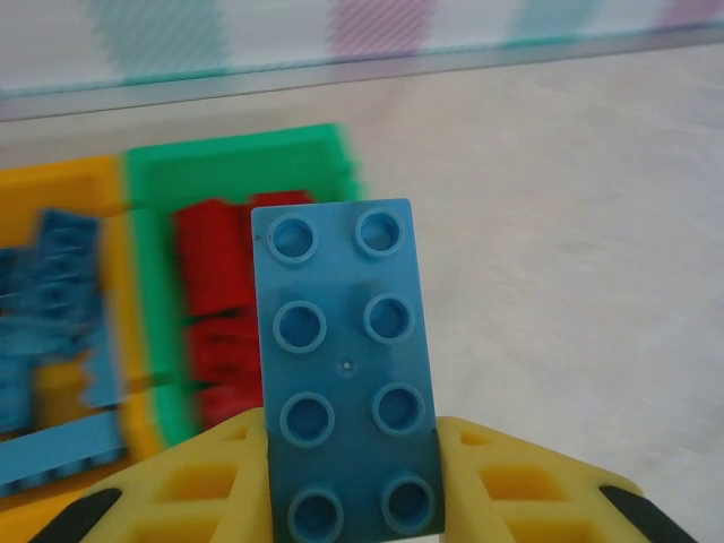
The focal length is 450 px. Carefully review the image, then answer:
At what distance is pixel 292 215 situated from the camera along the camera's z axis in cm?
8.4

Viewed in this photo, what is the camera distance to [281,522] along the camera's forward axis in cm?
7.6

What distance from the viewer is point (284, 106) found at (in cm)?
35.9

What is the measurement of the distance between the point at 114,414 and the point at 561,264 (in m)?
0.310

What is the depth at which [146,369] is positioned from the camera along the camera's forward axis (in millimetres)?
194

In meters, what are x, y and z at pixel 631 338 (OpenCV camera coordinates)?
(0.200, 0.048, 0.319)

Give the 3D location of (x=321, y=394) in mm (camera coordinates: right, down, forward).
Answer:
(-6, 22, 81)

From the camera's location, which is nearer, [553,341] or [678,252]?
[553,341]

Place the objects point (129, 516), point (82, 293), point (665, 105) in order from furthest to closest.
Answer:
point (665, 105) > point (82, 293) > point (129, 516)

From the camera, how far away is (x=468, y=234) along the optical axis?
33.3cm

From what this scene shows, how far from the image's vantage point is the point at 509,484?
0.071 metres

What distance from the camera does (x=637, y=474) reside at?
28.0 centimetres

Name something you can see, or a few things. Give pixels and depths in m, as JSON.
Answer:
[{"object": "orange bin", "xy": [137, 352], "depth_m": 0.196}, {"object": "green bin", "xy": [227, 153], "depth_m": 0.244}, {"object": "light blue lego", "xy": [345, 362], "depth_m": 0.082}]

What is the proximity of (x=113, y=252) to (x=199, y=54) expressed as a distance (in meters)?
0.219

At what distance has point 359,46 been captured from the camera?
39.1 centimetres

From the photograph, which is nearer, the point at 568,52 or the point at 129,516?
the point at 129,516

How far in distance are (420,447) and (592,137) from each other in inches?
15.48

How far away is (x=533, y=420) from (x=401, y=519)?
0.242 meters
